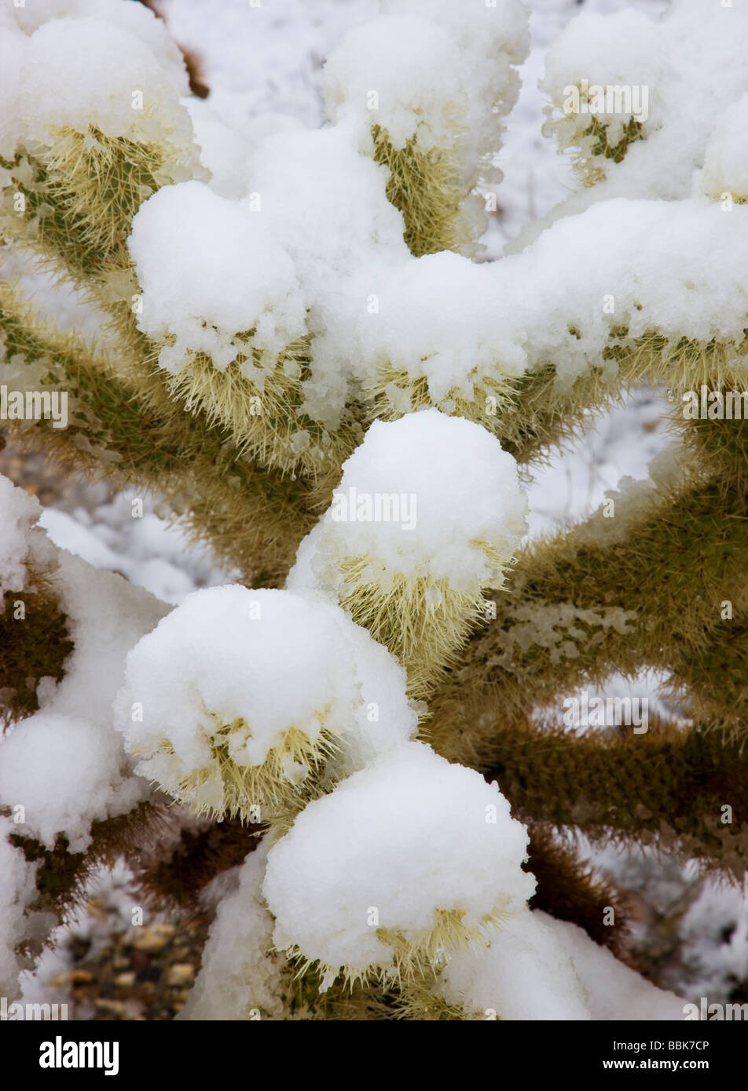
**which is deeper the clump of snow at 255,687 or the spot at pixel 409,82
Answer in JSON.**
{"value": "spot at pixel 409,82"}

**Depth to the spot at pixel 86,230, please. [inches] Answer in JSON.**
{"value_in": 19.7}

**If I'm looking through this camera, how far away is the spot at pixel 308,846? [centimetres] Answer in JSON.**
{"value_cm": 38.7}

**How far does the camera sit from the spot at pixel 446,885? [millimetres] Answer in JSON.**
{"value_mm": 375}

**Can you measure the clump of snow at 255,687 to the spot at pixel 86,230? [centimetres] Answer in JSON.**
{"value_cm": 21.9}

